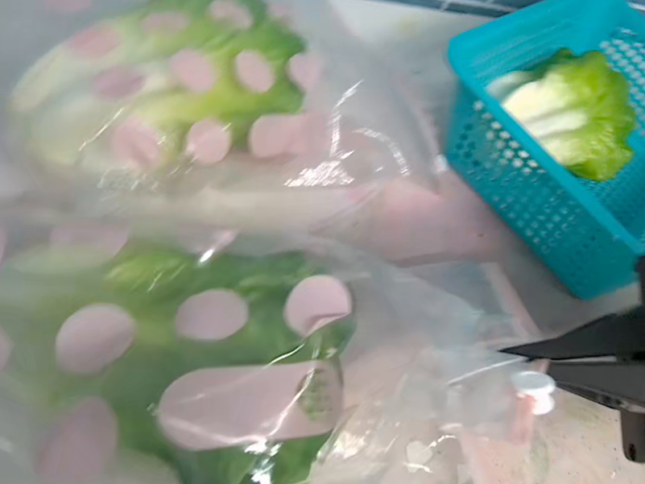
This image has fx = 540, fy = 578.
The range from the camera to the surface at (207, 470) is 8.3 inches.
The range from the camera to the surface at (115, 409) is 8.7 inches.
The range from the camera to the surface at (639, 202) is 20.8 inches.
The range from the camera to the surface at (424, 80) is 21.6 inches.
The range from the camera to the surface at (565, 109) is 18.0 inches.
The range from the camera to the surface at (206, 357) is 8.9 inches.
